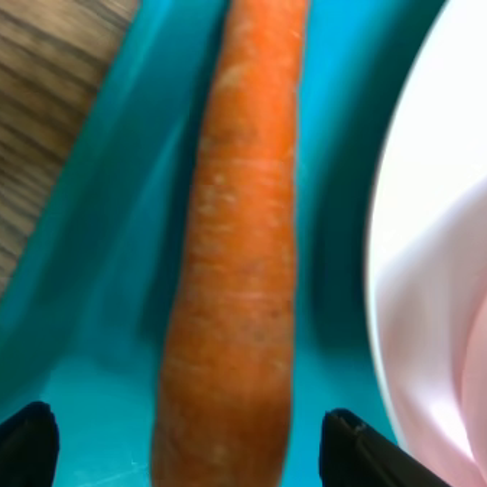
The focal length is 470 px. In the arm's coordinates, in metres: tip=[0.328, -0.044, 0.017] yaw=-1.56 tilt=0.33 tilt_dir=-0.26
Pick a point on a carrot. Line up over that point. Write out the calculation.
Carrot: at (223, 421)
Spot straight below the gripper: (186, 427)
Error right in the image ≈ 0.005 m
Error up in the image ≈ 0.007 m
Image right, in the arm's axes = (cos(yaw), sin(yaw)) = (cos(-1.56), sin(-1.56)) = (0.011, -1.000)
Image up, in the arm's axes = (-sin(yaw), cos(yaw)) = (1.000, 0.011)
Move = error right × image right + error up × image up = 0.005 × (0.011, -1.000) + 0.007 × (1.000, 0.011) = (0.007, -0.005) m
Target = tip + move = (0.328, -0.044) + (0.007, -0.005) = (0.335, -0.049) m
Length of the move = √(0.007² + (-0.005)²) = 0.009 m
Lined up before the move (within 0.02 m)? 0.009 < 0.02, so yes
